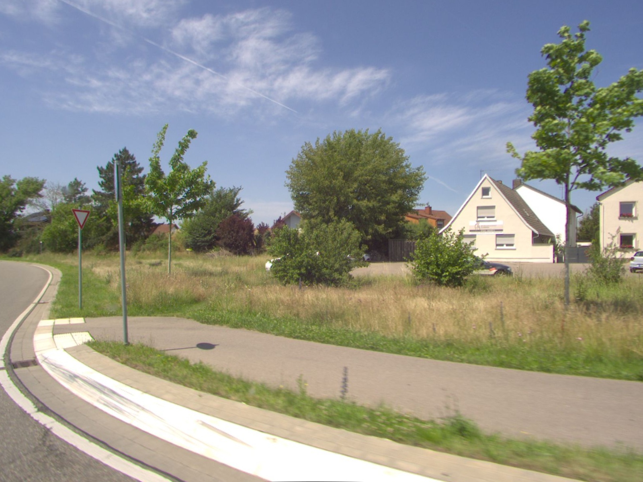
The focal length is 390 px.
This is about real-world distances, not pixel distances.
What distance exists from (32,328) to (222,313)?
4014 millimetres

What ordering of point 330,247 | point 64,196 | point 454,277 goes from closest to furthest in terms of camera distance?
1. point 330,247
2. point 454,277
3. point 64,196

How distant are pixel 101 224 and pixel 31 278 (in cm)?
3276

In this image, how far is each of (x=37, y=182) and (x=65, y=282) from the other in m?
56.0

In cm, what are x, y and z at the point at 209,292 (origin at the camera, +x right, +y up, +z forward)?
(-383, -170, 1333)

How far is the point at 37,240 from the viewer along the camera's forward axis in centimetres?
5524

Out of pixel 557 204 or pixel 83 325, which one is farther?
pixel 557 204

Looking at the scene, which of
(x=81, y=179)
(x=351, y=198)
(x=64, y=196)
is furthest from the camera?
(x=81, y=179)

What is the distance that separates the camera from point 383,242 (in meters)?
41.8

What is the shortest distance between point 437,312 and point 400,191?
30.0 metres

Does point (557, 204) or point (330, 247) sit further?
point (557, 204)

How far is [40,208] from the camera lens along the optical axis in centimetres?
5585

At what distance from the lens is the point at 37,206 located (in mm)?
53523

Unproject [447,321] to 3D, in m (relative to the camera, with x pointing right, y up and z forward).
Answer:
(2.33, -1.44, 7.33)

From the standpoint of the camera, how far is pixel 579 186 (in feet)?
26.8

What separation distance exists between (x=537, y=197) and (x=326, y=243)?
41911 mm

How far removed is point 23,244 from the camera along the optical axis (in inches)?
2156

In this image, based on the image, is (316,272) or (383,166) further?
(383,166)

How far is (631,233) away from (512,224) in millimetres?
9643

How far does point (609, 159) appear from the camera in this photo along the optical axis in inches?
332

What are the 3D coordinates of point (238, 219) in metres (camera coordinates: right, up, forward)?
(-9.50, 2.39, 44.80)

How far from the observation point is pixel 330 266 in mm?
14357

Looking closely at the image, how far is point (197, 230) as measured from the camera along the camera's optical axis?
47405 millimetres
